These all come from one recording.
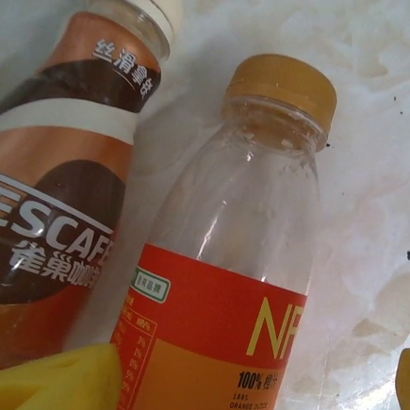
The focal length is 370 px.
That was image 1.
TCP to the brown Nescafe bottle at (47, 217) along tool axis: 0.023 m
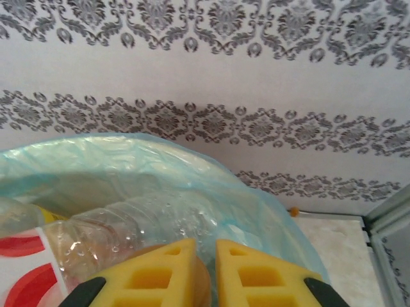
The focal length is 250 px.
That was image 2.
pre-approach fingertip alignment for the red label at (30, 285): 0.080 m to the left / 0.030 m down
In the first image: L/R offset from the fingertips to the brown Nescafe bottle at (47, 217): 0.059 m to the left
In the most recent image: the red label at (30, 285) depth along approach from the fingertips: 0.008 m
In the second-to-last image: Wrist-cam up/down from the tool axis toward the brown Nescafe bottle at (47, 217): up
